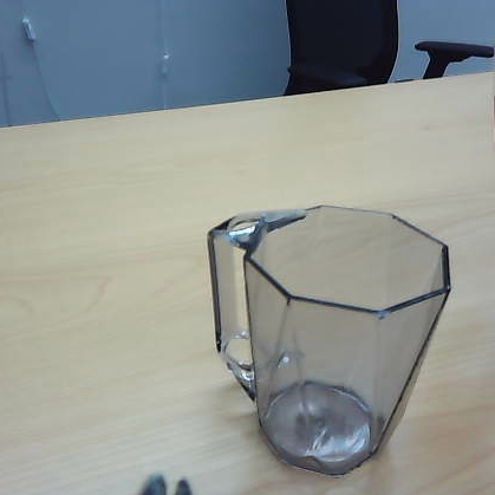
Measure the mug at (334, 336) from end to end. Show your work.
Real size ≈ 12.1 cm
Opposite edges: (324, 205), (345, 472)
Size in the image = √((345 − 324)² + (472 − 205)²) = 268 px
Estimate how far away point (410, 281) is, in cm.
22.9
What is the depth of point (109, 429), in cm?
27.1
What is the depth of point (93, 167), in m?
0.552
